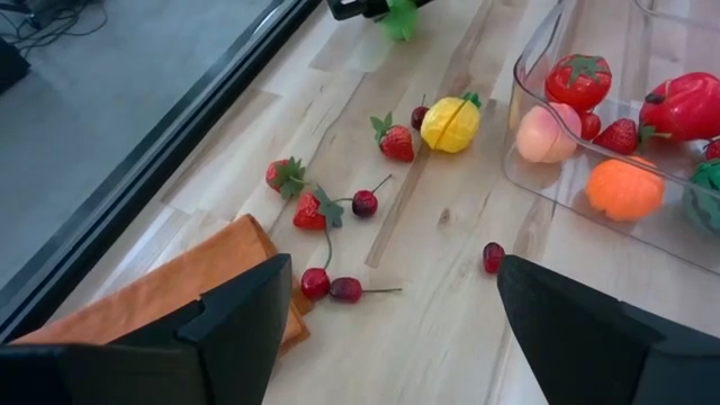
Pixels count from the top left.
Operator: Poking the cherry at (x=493, y=252) so it moves away from the image's vertical centre line: left or right side?
Robot: left
Operator: Would a small move of the gripper to the camera's right take it farther from the cherry at (x=493, y=252)?
Robot: no
